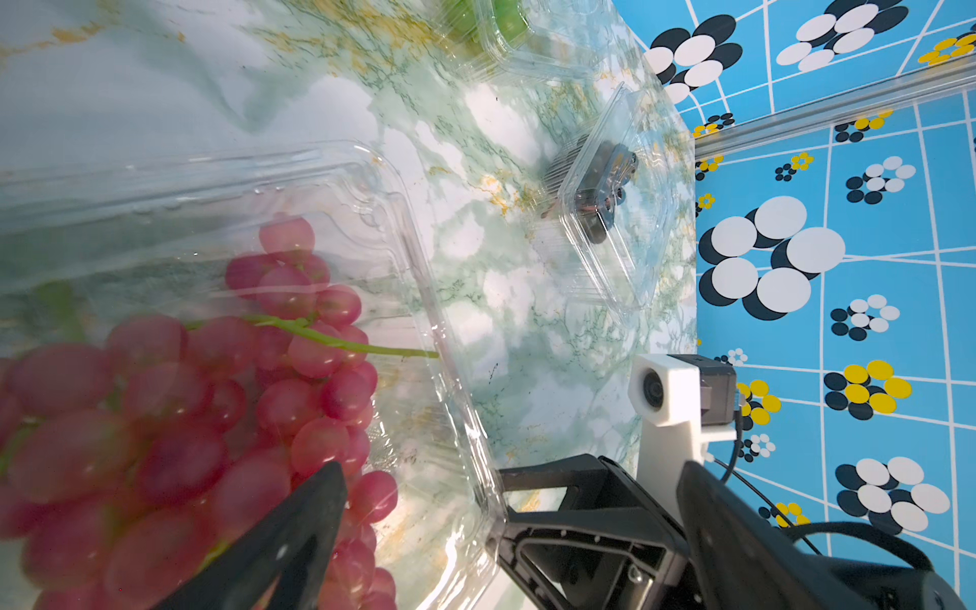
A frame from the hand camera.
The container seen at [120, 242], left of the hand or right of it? left
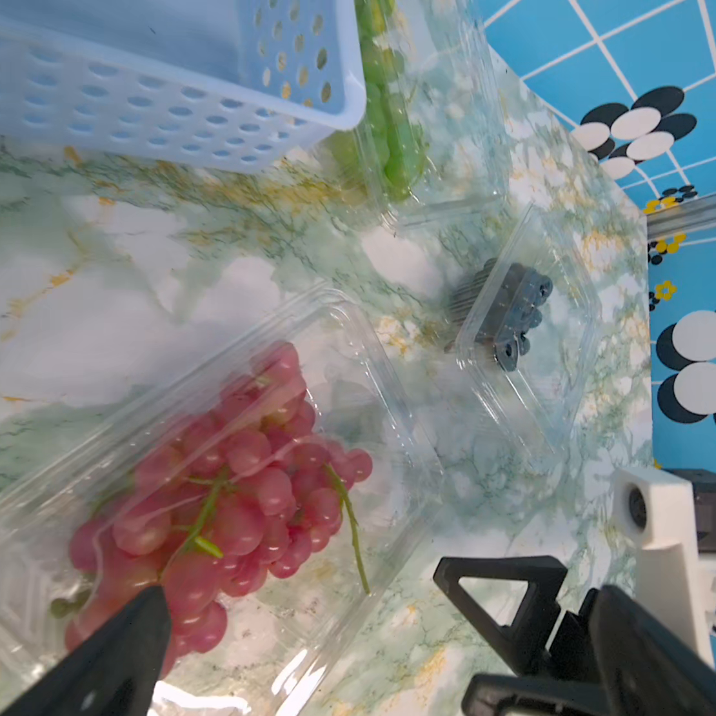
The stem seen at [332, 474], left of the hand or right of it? left
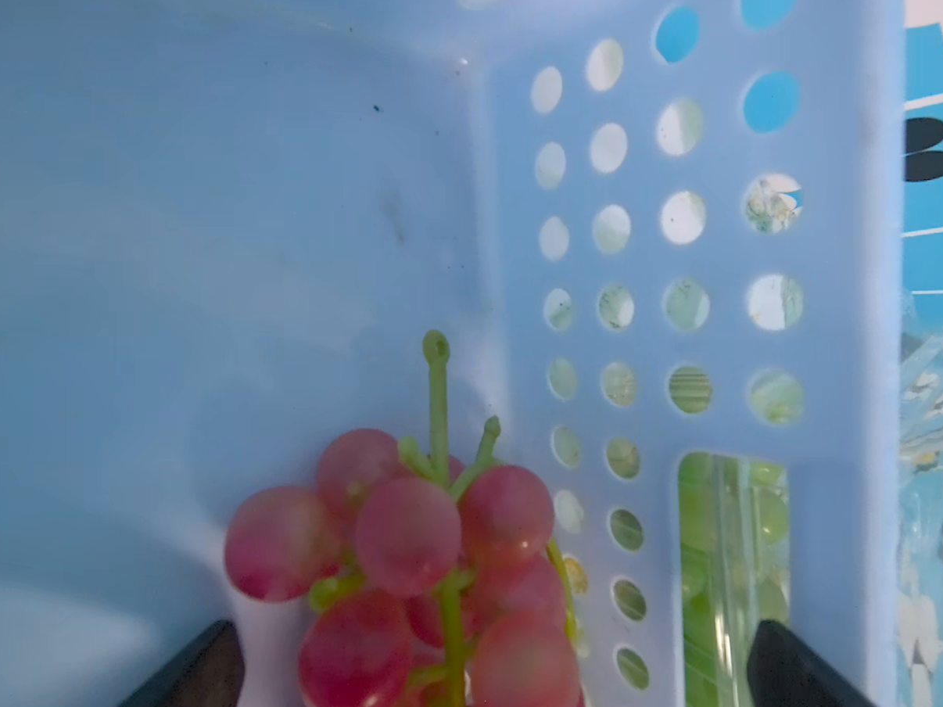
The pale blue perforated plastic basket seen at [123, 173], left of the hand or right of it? left
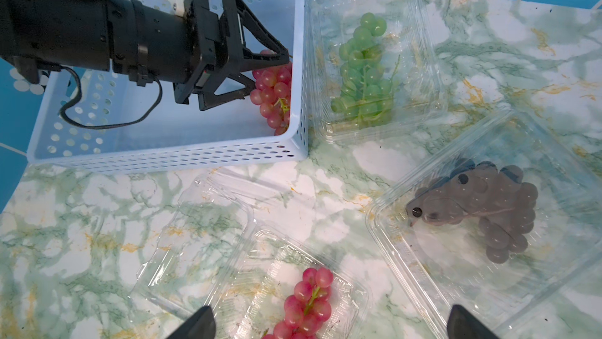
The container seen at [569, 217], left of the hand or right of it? right
